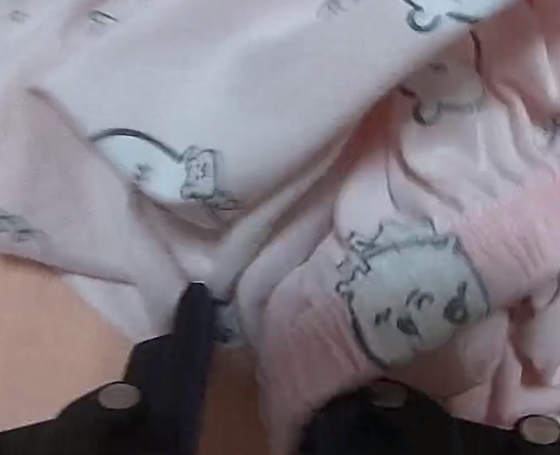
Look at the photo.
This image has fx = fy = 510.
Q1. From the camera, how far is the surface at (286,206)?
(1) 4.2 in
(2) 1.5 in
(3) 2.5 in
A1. (1)

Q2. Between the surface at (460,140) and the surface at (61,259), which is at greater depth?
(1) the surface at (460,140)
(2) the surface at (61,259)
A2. (2)

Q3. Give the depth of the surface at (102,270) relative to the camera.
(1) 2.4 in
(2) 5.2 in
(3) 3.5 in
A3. (2)

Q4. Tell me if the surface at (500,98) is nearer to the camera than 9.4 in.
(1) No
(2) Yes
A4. (2)

